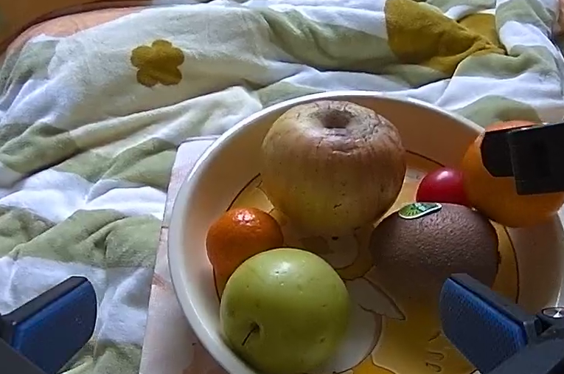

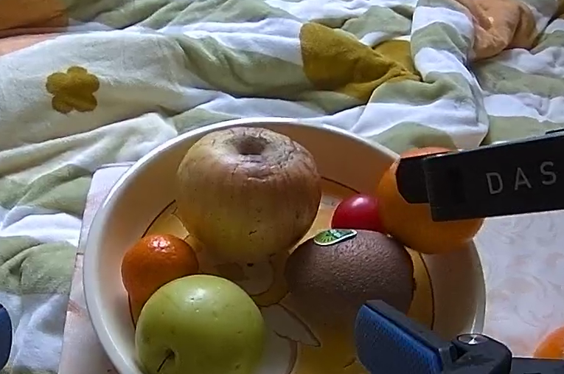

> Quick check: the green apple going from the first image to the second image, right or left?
Left.
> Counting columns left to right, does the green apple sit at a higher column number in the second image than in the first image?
No.
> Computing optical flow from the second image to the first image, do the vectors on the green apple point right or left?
Right.
